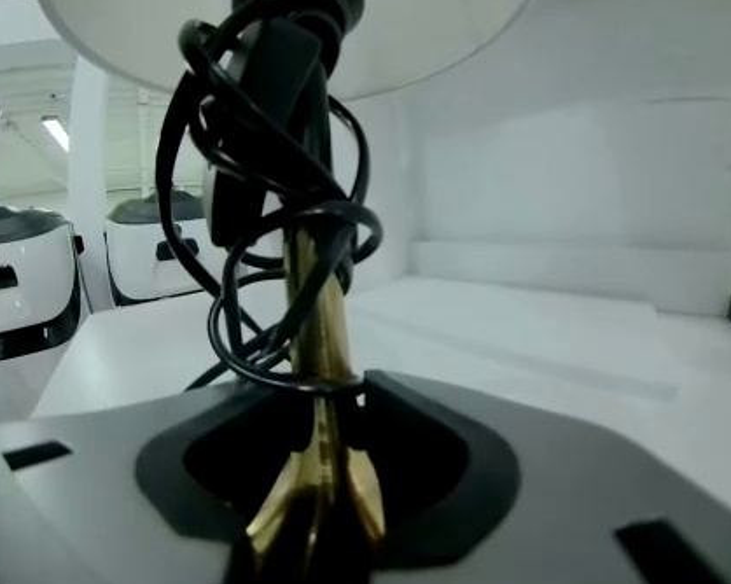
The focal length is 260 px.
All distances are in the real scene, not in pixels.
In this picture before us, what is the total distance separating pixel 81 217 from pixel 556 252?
207.5cm

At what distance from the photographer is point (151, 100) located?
1.802 m

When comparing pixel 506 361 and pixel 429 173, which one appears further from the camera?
pixel 429 173

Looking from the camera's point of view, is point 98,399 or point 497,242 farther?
point 497,242

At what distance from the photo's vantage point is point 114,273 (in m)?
0.725

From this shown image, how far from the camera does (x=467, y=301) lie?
0.371m

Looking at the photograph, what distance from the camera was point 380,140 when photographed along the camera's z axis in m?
0.415

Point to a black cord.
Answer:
[263, 208]

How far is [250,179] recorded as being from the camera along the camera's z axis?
76mm

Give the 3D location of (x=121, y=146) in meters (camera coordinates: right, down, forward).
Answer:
(-3.352, -1.907, 2.327)

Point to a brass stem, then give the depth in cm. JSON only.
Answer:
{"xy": [315, 322], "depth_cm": 9.3}

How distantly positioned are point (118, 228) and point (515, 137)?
3.880 feet

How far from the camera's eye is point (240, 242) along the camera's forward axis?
0.088m

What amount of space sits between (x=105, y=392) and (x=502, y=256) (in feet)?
1.746

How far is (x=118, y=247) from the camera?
2.304 feet

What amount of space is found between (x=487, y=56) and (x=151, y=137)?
3989 millimetres

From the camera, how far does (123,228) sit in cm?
68.9

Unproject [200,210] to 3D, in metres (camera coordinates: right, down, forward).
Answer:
(-0.669, -0.315, 0.900)

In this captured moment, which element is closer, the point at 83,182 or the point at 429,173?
the point at 429,173
